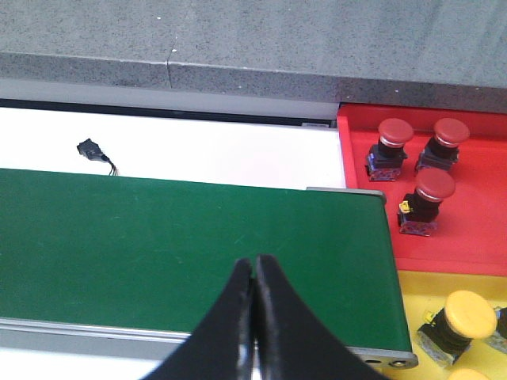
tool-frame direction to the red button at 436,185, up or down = down
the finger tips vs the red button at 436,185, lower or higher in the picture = lower
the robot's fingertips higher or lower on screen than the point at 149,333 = higher
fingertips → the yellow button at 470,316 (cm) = 26
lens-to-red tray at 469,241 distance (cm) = 43
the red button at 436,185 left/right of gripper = right
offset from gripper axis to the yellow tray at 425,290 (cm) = right 17, down 17
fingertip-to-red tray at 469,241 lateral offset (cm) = right 23
